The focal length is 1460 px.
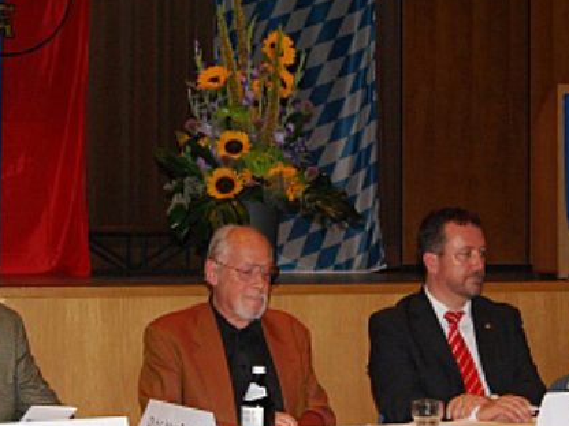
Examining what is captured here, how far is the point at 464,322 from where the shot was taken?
14.8ft

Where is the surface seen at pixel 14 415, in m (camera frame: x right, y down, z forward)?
(-0.68, 0.51, 3.74)

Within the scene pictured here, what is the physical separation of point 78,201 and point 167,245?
2653 mm

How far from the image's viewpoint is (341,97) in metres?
9.21

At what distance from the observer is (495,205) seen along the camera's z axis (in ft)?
32.7

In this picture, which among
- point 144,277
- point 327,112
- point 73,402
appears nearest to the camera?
point 73,402

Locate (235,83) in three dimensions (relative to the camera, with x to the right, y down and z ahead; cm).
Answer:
(-19, -50, 568)

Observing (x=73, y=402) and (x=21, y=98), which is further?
(x=21, y=98)

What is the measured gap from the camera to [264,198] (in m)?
5.62

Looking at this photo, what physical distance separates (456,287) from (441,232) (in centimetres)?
18

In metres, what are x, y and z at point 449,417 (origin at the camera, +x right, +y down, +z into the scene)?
(0.44, 0.55, 3.88)

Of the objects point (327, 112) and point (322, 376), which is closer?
point (322, 376)

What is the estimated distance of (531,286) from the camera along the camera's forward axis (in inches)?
232

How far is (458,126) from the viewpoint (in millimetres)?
9890

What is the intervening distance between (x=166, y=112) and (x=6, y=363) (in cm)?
637

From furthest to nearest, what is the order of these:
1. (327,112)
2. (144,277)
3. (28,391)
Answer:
1. (327,112)
2. (144,277)
3. (28,391)

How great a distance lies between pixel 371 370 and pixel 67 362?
1284 mm

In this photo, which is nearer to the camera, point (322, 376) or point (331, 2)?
point (322, 376)

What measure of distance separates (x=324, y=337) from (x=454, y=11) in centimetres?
483

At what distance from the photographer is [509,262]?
9.93 meters

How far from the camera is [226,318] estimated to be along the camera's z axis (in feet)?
13.9

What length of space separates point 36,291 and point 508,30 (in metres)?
5.58

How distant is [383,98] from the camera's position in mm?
10005
